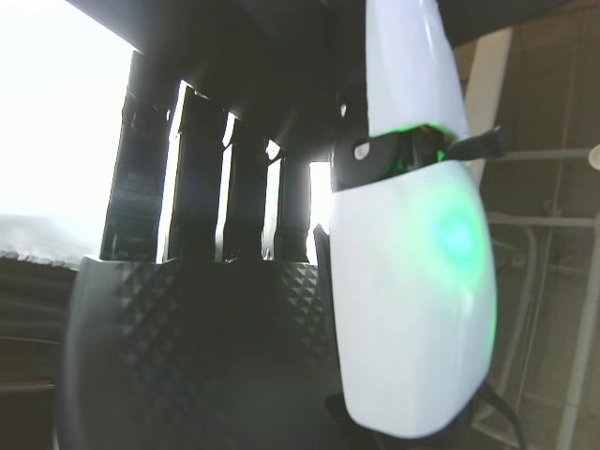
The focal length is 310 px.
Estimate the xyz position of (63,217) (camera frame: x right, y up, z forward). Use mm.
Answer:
(-275, 33, 341)

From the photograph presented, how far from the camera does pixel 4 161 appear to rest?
0.290 meters

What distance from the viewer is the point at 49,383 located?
0.464m

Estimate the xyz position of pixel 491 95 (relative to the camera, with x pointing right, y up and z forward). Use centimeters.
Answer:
(119.7, 100.1, 201.5)

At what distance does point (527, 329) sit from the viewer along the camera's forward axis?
2.056 m

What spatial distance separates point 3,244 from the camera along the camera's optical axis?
1.016 feet

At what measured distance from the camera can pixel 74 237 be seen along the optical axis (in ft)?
1.165

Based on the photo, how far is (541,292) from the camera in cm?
207.6

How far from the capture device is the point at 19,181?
30.3cm

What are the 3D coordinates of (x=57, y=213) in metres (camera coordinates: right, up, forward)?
(-0.278, 0.037, 0.336)

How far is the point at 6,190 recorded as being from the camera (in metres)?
0.297

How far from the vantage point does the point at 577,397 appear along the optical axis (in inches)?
60.88
